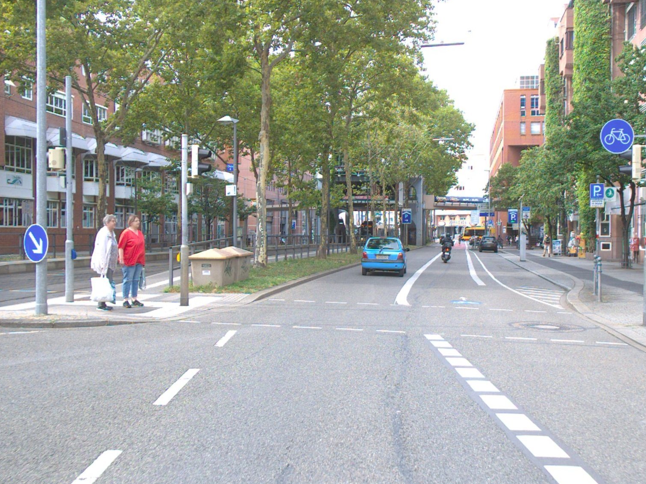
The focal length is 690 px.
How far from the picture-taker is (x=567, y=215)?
6134 centimetres

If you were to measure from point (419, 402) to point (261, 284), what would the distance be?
12.1 m

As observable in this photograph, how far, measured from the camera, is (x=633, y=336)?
10.8m

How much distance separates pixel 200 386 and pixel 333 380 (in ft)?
4.54

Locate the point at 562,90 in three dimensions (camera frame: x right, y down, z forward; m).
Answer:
(22.00, -13.25, 62.54)

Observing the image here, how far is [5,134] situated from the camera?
4845cm

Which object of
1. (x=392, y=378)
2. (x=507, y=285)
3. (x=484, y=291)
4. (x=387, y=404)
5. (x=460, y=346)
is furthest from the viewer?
(x=507, y=285)

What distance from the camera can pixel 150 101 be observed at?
4173 centimetres

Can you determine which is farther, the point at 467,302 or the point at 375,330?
the point at 467,302

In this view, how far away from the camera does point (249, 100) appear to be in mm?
43187

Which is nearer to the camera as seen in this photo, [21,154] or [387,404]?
[387,404]

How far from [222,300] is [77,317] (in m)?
3.96

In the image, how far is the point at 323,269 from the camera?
25950mm

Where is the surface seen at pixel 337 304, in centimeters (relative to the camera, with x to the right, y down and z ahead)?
(32, 129, 1491)

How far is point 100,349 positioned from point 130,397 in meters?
2.76

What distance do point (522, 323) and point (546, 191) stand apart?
1650 inches

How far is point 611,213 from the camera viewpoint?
142 feet

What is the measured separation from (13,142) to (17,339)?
163ft

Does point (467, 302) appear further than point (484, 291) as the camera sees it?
No

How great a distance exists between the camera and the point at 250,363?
26.9 ft

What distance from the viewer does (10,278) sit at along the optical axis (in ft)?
75.3

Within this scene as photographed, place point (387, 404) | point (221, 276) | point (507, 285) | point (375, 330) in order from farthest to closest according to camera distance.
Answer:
point (507, 285), point (221, 276), point (375, 330), point (387, 404)

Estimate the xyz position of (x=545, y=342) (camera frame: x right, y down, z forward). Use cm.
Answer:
(338, 145, 1035)
